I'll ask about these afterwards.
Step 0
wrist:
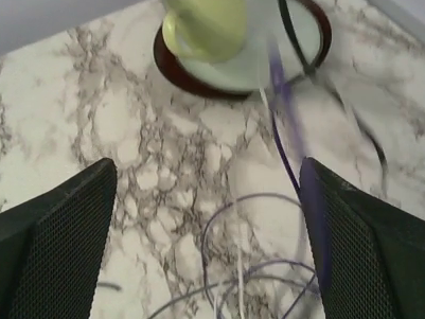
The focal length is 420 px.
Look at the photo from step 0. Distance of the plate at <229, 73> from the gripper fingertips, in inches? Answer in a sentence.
The separation between the fingertips and the plate at <229, 73> measures 12.2 in.
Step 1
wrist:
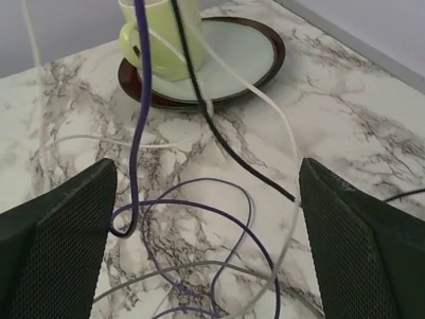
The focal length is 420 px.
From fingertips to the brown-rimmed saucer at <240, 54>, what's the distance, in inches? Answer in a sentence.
Right now, the brown-rimmed saucer at <240, 54> is 14.6 in from the gripper tips.
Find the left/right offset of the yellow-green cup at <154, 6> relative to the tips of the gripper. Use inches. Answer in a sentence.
The TCP must translate sideways to align with the yellow-green cup at <154, 6>, by 2.1 in to the left.
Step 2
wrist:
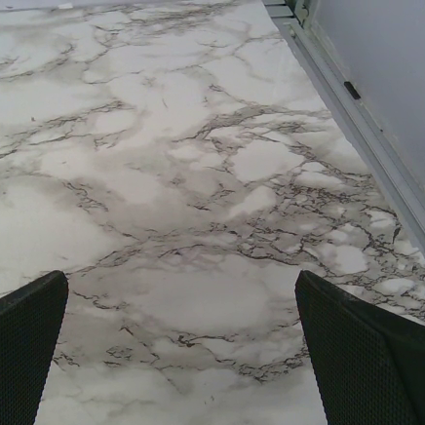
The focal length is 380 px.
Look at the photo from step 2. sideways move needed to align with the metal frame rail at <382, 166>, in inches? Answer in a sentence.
Seen from the wrist camera, the metal frame rail at <382, 166> is offset from the fingertips by 6.3 in to the right.
